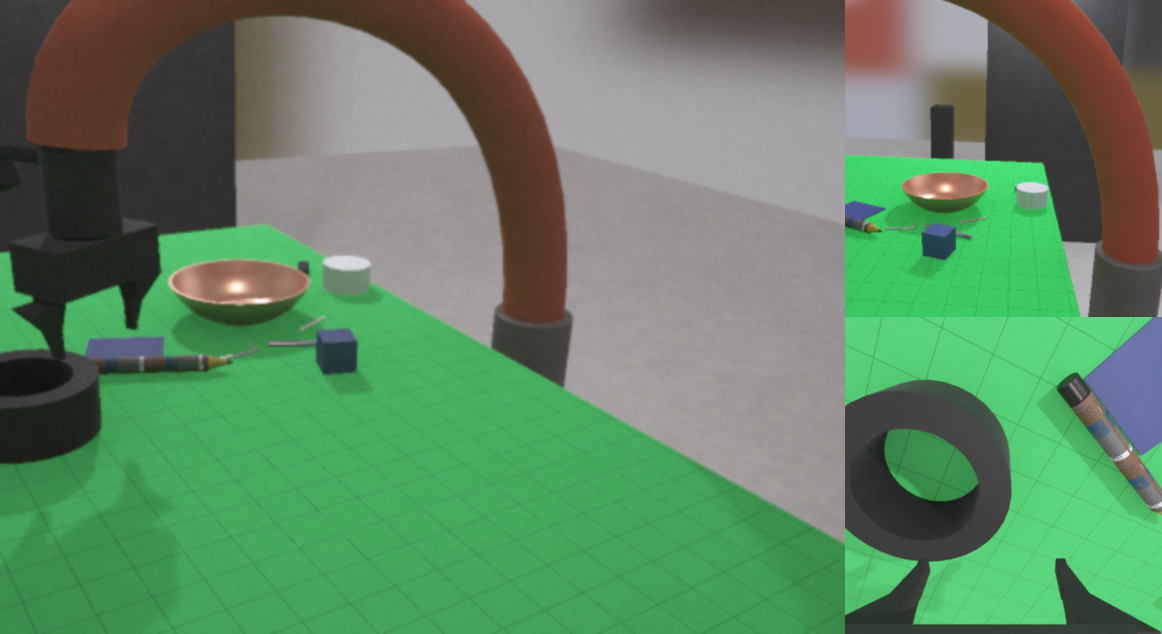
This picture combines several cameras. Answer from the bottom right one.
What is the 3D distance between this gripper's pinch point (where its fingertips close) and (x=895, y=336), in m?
0.15

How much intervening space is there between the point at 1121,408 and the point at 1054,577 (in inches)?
6.66

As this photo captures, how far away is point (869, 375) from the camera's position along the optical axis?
166mm

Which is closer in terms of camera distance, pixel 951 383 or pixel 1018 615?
pixel 951 383

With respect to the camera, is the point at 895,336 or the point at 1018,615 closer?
the point at 895,336

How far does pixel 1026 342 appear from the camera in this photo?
0.16m

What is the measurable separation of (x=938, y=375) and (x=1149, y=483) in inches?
6.55

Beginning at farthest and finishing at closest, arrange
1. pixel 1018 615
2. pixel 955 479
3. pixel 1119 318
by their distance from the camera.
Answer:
pixel 1018 615, pixel 955 479, pixel 1119 318

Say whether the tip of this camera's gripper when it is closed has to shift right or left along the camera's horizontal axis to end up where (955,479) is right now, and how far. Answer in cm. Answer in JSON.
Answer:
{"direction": "left", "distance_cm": 3.1}

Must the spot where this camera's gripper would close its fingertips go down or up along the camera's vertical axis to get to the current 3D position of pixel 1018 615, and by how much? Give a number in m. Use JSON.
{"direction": "down", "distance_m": 0.102}

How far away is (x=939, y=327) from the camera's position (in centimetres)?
15.4

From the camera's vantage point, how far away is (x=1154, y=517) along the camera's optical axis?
21.8 cm

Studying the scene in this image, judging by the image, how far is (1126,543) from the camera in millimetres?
231

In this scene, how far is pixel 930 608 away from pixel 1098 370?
277 mm

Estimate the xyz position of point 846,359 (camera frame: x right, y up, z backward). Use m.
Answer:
(-0.100, 0.074, -0.162)

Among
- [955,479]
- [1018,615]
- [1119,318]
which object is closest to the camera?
[1119,318]

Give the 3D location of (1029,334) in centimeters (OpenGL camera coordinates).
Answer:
(1.6, 8.7, -15.5)

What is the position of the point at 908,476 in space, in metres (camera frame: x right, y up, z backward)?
(-0.075, -0.001, -0.200)

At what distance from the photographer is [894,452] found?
191 millimetres

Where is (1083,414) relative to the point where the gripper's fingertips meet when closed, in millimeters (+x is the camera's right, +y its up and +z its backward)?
(58, 90, -18)

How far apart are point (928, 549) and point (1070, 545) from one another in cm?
12.8

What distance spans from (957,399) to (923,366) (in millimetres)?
46

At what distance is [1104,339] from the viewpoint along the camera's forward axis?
156 millimetres

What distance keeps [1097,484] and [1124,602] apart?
15.1cm

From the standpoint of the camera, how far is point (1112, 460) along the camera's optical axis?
0.18 meters

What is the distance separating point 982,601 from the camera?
267 mm
